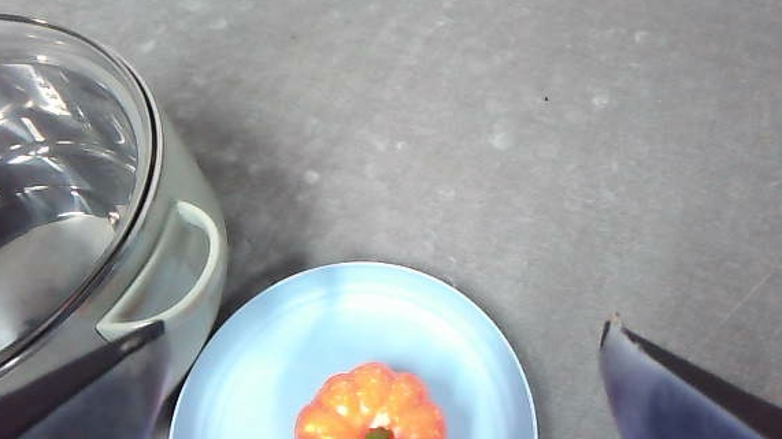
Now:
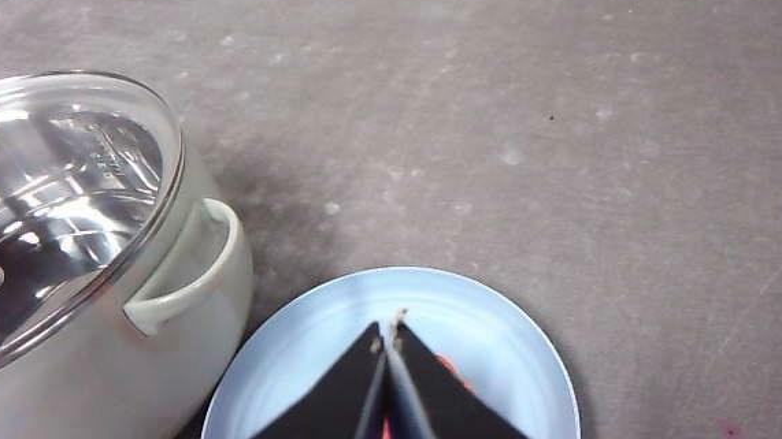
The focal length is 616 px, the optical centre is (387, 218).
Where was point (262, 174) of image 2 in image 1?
[238, 126]
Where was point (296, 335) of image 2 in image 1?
[269, 321]
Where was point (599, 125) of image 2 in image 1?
[593, 113]
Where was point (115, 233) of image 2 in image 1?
[82, 192]
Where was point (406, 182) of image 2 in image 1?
[390, 156]
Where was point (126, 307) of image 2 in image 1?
[103, 327]
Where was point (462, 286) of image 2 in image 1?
[439, 289]
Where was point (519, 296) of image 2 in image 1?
[493, 298]
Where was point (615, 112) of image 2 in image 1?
[611, 101]
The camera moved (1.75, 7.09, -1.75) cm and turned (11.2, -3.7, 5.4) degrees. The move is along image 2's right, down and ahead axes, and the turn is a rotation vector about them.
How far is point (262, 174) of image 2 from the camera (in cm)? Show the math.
Match in image 1: (238, 126)
Lens distortion: small
With the camera's turn undone = (238, 126) rotated by (-11.2, 3.7, -5.4) degrees = (278, 260)
Parallax in y = 260 - 174 = 86 px
Pixels from centre = 260 - 218 = 42 px
Depth = (focal length * move down - pixels from centre * move ahead) / parallax = (616 * 7.09 - 42 * (-1.75)) / 86 = (4367.44 - (-73.5)) / 86 = 4440.94 / 86 = 51.6 cm
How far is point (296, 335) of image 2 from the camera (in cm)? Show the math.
Match in image 1: (269, 321)
Lens distortion: small
With the camera's turn undone = (269, 321) rotated by (-11.2, 3.7, -5.4) degrees = (321, 458)
Parallax in y = 458 - 335 = 123 px
Pixels from centre = 458 - 218 = 240 px
Depth = (focal length * move down - pixels from centre * move ahead) / parallax = (616 * 7.09 - 240 * (-1.75)) / 123 = (4367.44 - (-420)) / 123 = 4787.44 / 123 = 38.9 cm
